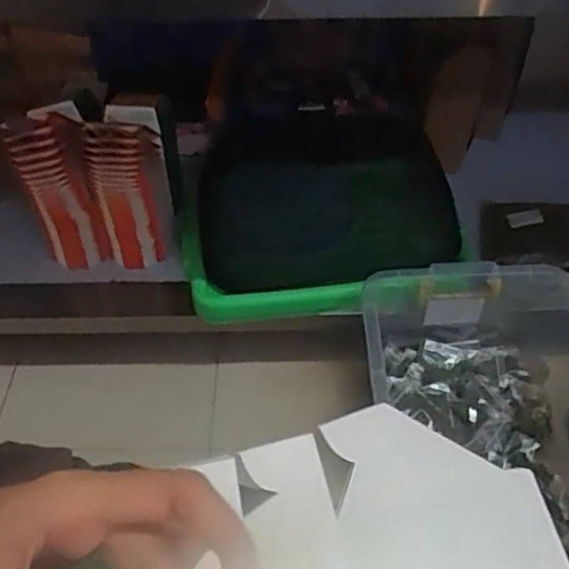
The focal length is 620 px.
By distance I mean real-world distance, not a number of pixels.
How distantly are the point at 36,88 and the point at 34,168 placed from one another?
460 mm

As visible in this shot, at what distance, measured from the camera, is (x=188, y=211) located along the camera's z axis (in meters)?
1.201

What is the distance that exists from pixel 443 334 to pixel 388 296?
0.468 ft

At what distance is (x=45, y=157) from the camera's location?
1.027 metres

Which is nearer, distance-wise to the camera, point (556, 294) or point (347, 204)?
point (556, 294)

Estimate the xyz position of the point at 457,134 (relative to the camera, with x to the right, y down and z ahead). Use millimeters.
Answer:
(353, -306, 1252)

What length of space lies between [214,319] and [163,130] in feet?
1.296

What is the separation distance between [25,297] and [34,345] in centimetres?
8.8

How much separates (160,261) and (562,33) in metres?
1.010

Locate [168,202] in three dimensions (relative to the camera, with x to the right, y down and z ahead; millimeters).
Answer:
(-224, -158, 1192)

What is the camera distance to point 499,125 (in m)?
1.293

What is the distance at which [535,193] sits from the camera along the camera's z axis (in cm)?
133.4

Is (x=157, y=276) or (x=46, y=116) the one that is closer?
(x=46, y=116)

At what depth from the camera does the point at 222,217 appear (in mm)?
1203

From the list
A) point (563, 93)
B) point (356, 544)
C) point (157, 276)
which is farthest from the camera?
point (563, 93)

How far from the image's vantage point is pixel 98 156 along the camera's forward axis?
1021 mm

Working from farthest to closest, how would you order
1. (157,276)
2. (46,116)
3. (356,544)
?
(157,276) > (46,116) > (356,544)

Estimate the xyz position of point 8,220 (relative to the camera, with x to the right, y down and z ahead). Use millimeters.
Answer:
(-566, -132, 1269)

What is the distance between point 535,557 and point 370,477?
10.2 centimetres

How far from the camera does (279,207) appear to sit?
1206 millimetres

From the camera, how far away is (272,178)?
1.216 metres

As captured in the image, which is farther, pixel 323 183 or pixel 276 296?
pixel 323 183

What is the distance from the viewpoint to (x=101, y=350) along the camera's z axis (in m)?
1.123
